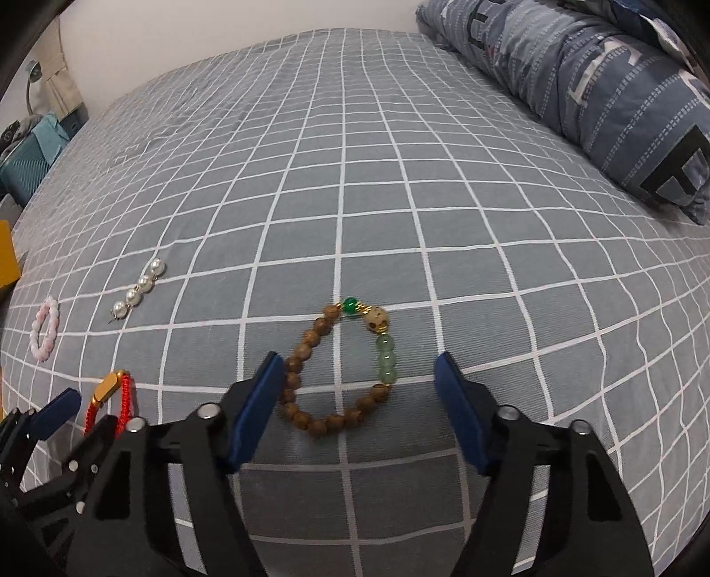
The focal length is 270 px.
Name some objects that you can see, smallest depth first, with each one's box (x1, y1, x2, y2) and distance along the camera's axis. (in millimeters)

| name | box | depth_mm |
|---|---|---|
| brown wooden bead bracelet | [280, 297, 397, 438] | 126 |
| white pearl hair clip | [109, 257, 166, 323] | 148 |

